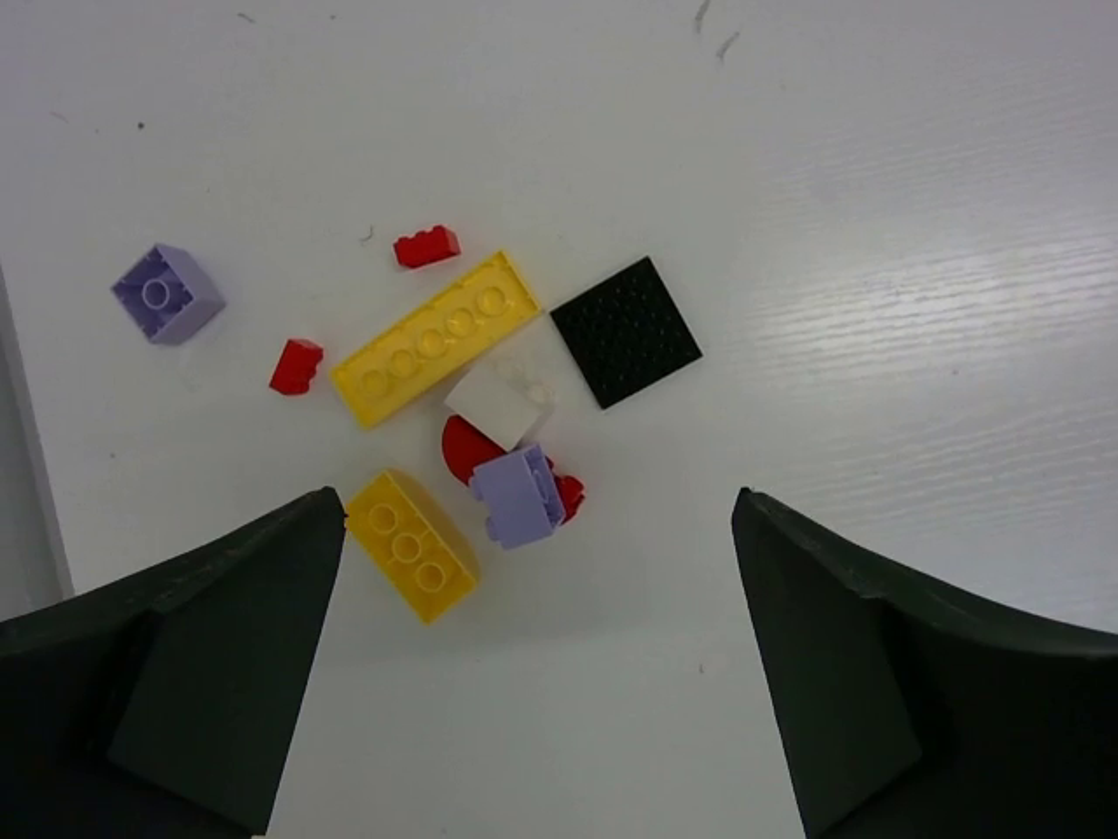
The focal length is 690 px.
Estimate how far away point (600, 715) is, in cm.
30.4
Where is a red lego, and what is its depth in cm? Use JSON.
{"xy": [432, 245], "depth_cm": 28.6}
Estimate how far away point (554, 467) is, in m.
0.299
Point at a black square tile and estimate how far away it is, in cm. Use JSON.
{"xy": [626, 336], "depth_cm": 28.8}
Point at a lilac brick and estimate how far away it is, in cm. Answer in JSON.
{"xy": [168, 296], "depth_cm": 29.7}
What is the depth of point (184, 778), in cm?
8.8
